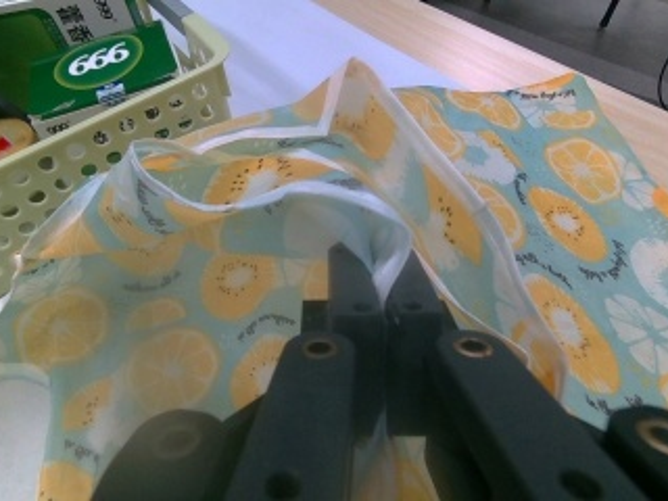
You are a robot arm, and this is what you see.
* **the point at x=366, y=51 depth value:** 15.2 in.
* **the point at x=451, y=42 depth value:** 16.3 in.
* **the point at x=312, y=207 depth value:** 5.2 in.
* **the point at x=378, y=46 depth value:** 15.4 in.
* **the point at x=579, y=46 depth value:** 58.6 in.
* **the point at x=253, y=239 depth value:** 6.3 in.
